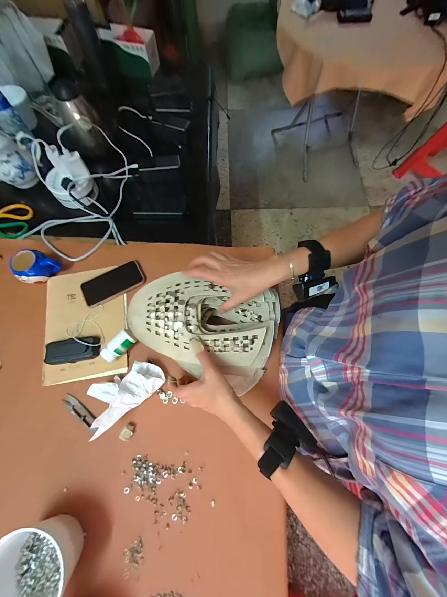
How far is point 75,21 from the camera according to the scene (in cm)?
74.7

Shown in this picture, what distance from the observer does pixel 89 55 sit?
830 millimetres

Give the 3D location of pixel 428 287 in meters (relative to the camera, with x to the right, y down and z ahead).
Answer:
(0.157, -0.008, 0.164)

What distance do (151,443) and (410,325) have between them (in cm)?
47.8

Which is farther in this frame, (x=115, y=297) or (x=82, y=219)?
(x=82, y=219)

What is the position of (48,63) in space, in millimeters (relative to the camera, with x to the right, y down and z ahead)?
(-698, -935, 857)

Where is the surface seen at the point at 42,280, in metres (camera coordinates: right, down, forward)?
(-0.449, -0.044, 0.533)

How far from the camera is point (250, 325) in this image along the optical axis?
0.44 m

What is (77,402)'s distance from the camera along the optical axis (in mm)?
451

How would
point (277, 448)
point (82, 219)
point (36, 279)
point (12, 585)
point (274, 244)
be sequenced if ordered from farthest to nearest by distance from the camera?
point (274, 244) → point (82, 219) → point (36, 279) → point (12, 585) → point (277, 448)

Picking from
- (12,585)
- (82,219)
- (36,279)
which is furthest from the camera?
(82,219)

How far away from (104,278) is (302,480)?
55.4 centimetres

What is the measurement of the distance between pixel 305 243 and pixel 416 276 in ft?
0.71

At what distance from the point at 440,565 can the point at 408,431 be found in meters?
0.10

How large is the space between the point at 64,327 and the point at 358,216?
77.39 inches

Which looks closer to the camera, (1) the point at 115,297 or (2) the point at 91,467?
(2) the point at 91,467

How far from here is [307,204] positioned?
176.2 centimetres

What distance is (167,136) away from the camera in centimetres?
82.7

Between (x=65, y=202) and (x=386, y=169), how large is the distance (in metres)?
2.14

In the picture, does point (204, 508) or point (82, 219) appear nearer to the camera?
point (204, 508)

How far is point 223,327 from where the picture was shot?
1.434ft

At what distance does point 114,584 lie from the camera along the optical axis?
0.36 m

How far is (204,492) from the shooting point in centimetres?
39.8
